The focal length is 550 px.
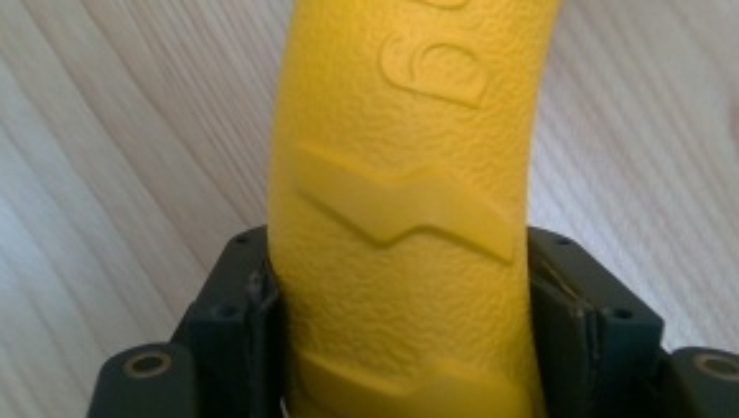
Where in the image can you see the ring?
[403,286]

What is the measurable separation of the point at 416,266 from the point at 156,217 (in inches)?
2.75

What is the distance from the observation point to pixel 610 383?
0.236ft

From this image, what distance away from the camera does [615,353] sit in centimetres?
7.1

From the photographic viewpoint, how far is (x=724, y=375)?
0.217 feet

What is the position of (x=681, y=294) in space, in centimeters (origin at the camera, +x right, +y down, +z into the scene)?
(6.7, 1.8, 11.9)

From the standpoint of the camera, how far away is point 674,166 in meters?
0.121

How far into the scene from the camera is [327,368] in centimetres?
7.6

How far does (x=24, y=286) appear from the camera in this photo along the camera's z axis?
118 mm

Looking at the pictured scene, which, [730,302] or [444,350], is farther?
[730,302]

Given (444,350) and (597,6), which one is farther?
(597,6)

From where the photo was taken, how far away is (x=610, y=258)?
0.120 m

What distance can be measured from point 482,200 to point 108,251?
0.279ft

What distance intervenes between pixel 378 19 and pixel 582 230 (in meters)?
0.071

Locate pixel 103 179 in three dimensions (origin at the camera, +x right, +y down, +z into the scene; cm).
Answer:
(-5.9, -0.6, 12.0)

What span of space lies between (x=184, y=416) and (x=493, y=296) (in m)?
0.042

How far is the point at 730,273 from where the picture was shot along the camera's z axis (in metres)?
0.119
